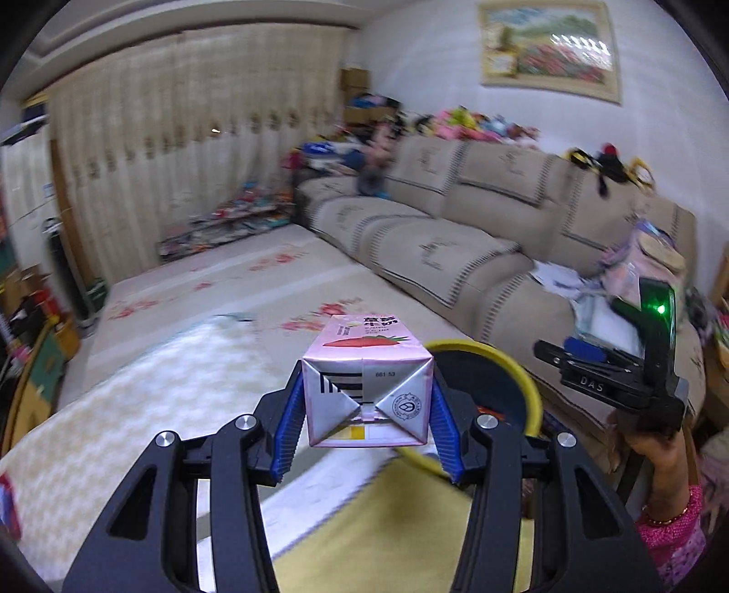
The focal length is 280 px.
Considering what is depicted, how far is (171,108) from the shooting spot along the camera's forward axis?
1.577 m

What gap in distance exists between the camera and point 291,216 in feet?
7.923

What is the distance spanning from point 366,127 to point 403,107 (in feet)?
1.276

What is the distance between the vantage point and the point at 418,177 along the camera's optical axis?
1824 millimetres

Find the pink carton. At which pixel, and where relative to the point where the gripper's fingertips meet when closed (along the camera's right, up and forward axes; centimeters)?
[365, 387], offset (0.1, 0.5, -3.9)

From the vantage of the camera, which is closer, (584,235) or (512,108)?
(584,235)

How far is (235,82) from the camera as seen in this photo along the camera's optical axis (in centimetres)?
175.9

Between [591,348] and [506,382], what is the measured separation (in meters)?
0.179

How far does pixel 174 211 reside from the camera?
83.05 inches

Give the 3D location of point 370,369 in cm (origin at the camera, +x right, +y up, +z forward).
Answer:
(0.3, -2.3, 9.3)

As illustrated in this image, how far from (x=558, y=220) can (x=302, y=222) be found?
1.938m

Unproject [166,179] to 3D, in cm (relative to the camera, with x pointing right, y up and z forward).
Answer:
(-178.6, 110.4, 192.9)

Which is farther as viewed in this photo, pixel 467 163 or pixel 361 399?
pixel 467 163

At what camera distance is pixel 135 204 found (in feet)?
5.845

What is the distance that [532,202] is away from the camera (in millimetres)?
1206

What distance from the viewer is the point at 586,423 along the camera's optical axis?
2.132 feet

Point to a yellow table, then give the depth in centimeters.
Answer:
[391,538], 17.2 centimeters

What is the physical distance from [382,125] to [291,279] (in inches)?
62.65

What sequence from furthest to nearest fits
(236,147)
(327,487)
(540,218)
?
(236,147), (540,218), (327,487)
